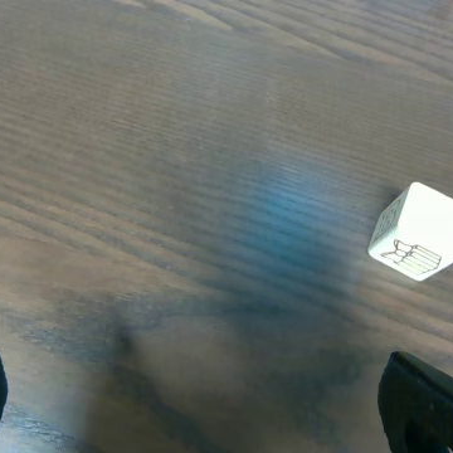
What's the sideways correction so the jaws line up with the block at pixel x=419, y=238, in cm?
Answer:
Should be 10.3cm right.
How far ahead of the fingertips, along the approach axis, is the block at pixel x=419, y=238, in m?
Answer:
That'd be 0.089m.
